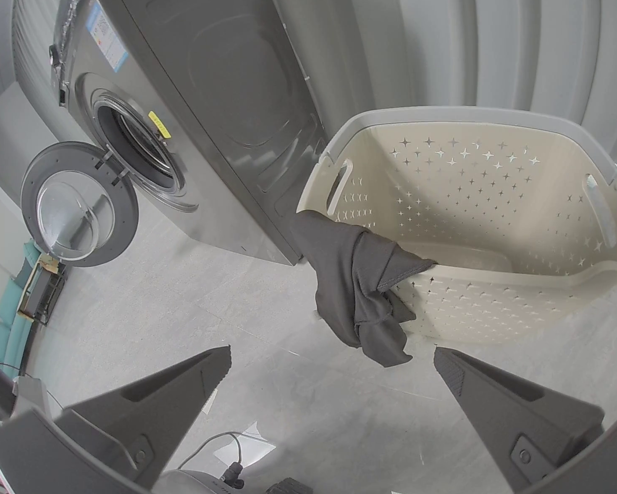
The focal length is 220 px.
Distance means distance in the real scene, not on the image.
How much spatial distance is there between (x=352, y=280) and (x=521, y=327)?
28.2cm

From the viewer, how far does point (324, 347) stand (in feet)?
1.60

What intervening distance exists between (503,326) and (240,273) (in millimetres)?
713

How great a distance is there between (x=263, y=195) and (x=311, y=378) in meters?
0.43

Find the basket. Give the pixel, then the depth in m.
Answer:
(512,196), 0.293 m

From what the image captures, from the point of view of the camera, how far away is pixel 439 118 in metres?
0.28

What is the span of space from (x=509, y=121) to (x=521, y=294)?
257 millimetres

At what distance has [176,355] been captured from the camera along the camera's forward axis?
2.090 feet

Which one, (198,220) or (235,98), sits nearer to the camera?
(235,98)

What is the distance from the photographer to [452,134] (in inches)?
10.95

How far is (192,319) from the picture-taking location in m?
0.70

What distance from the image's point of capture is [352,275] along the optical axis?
194 millimetres

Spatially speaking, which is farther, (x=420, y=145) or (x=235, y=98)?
(x=235, y=98)

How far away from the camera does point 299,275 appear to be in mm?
633

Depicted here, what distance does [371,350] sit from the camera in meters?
0.30

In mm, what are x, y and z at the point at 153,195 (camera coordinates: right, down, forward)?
(-533, -169, 653)

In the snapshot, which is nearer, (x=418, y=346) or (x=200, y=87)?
(x=200, y=87)

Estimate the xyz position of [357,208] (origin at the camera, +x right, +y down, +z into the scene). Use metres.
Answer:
(0.087, -0.068, 0.378)
